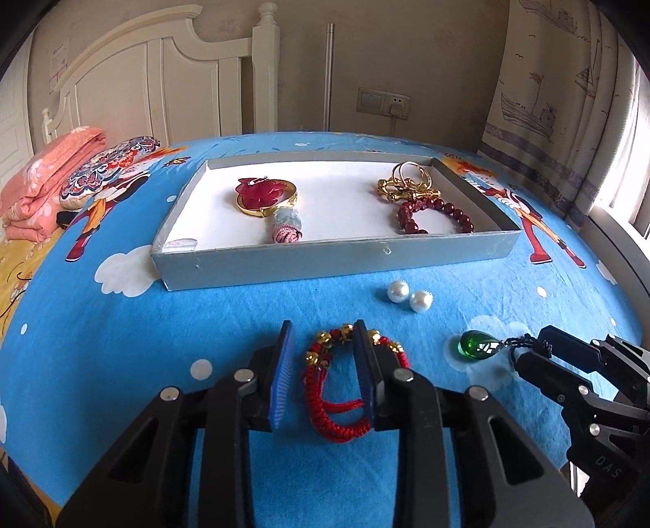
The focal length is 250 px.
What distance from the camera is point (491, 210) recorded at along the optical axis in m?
0.213

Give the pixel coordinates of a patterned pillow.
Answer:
(109, 167)

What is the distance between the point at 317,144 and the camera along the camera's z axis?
0.400m

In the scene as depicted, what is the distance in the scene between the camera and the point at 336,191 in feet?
0.828

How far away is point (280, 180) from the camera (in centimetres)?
24.5

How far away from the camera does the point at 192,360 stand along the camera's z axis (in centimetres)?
11.6

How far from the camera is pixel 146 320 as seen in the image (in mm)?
130

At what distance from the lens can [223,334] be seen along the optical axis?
0.130 metres

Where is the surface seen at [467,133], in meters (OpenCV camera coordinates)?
(0.522, -0.486, 0.708)

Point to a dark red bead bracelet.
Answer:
[435, 215]

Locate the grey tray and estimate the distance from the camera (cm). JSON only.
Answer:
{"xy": [325, 266], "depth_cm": 15.8}

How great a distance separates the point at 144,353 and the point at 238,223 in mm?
132

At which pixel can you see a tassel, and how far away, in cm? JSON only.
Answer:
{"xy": [287, 227], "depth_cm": 17.9}

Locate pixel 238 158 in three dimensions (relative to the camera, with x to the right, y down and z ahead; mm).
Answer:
(-98, -125, 256)

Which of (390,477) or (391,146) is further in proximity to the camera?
(391,146)

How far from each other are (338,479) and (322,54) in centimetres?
92.2

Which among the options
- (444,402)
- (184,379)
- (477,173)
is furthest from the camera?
(477,173)

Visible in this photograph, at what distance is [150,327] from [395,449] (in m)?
0.153

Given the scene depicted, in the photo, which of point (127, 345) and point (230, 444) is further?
point (127, 345)

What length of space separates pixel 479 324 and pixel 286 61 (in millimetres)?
880

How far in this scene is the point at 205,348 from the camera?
12.2cm
